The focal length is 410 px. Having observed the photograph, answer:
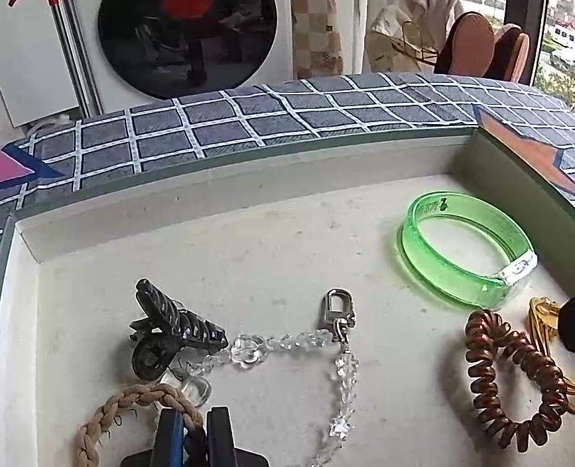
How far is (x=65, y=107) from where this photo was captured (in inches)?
40.25

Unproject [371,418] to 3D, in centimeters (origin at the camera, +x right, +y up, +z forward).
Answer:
(3.2, -6.3, 13.4)

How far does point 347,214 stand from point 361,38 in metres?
1.34

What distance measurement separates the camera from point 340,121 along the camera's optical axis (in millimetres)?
318

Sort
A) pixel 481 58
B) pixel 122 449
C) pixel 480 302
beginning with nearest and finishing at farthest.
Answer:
pixel 122 449 < pixel 480 302 < pixel 481 58

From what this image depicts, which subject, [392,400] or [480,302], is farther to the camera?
[480,302]

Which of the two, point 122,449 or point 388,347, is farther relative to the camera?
point 388,347

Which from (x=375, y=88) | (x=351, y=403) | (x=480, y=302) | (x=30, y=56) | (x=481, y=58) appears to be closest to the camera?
(x=351, y=403)

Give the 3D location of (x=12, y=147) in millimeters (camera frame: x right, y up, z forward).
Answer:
(-229, 87, 294)

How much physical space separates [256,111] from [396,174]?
133 millimetres

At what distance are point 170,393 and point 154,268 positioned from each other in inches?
2.74

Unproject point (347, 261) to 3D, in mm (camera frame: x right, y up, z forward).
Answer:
(28, -12, 194)

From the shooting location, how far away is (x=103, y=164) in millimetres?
269

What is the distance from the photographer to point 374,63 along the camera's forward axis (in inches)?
38.36

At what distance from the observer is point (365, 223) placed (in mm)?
216

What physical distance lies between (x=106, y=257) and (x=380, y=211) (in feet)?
0.48

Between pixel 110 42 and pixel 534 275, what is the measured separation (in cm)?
109.9

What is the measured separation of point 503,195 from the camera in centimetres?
24.2

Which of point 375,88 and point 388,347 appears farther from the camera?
point 375,88

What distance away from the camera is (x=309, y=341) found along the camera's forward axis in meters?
0.16

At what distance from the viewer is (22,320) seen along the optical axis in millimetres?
148

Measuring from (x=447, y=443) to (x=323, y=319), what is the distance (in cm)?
7.0

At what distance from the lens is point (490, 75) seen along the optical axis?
789mm
